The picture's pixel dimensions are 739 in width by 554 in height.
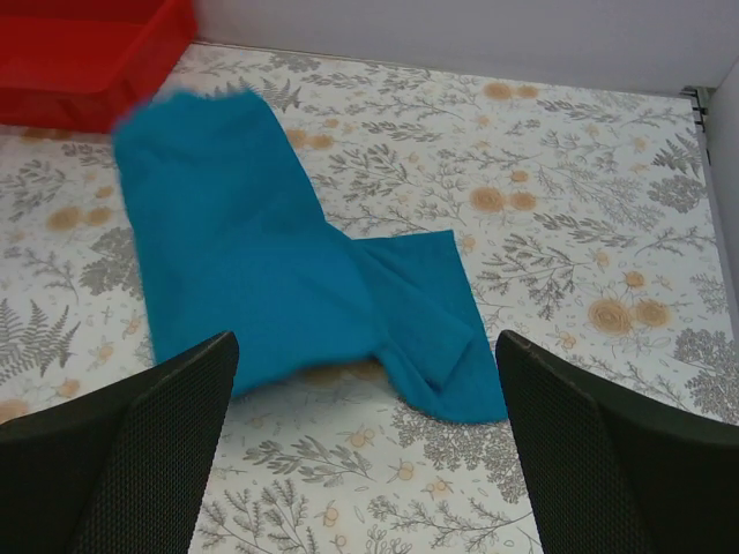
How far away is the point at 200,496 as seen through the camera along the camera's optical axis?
0.382 feet

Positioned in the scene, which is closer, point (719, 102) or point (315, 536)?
point (315, 536)

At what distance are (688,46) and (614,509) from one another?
0.710 meters

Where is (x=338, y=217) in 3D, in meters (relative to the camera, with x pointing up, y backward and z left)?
(0.073, -0.513, 0.035)

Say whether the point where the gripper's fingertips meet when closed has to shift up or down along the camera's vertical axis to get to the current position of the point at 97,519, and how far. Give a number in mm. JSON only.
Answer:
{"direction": "down", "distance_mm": 20}

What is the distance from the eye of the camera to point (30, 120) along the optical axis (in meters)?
0.607

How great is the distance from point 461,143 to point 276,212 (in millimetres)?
257

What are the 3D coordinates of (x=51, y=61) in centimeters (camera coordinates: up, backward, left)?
(34.1, -69.3, 49.3)

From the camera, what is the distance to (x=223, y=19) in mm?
709

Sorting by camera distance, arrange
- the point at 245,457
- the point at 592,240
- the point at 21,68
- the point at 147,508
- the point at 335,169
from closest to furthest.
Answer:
the point at 147,508 → the point at 245,457 → the point at 592,240 → the point at 335,169 → the point at 21,68

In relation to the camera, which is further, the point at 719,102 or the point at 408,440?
the point at 719,102

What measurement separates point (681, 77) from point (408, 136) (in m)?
0.388

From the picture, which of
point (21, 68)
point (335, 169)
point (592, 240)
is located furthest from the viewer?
point (21, 68)

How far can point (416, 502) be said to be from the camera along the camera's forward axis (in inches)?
14.03

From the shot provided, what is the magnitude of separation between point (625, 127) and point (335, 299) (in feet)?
1.457

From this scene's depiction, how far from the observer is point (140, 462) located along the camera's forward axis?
8.7 centimetres

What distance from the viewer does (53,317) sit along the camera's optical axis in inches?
18.01

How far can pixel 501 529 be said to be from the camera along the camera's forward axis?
1.130 ft

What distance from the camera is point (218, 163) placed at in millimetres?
475

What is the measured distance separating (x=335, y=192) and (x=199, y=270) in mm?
187

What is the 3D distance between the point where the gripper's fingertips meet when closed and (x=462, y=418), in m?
0.266

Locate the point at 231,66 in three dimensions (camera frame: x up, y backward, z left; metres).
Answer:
(0.324, -0.676, 0.208)

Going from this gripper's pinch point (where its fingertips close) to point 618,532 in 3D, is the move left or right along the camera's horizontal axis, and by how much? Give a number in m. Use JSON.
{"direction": "right", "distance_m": 0.044}

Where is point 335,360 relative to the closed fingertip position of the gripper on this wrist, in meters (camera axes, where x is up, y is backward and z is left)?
(-0.049, -0.242, 0.028)

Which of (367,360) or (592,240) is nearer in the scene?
(367,360)

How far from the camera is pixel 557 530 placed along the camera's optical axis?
0.101 m

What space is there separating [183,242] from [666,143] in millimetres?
576
